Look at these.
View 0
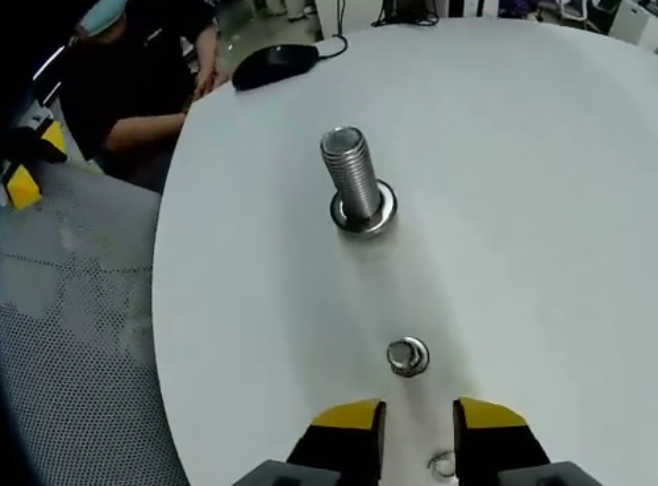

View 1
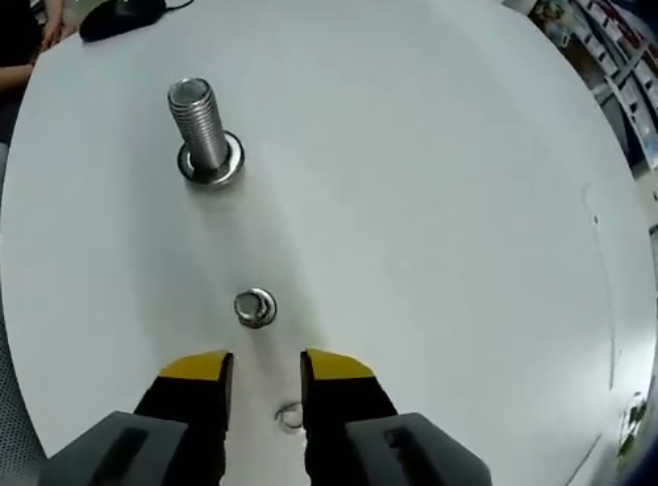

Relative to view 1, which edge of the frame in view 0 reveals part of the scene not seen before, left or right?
left

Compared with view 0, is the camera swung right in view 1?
yes

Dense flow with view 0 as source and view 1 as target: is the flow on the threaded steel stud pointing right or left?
left

